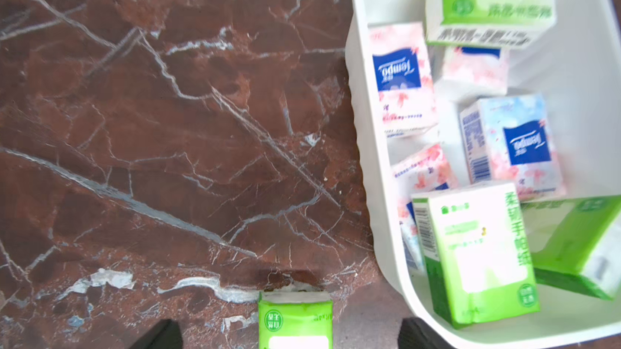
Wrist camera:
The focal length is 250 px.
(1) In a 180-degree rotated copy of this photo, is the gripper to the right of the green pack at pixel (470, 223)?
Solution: yes
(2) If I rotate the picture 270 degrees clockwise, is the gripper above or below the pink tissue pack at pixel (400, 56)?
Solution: below
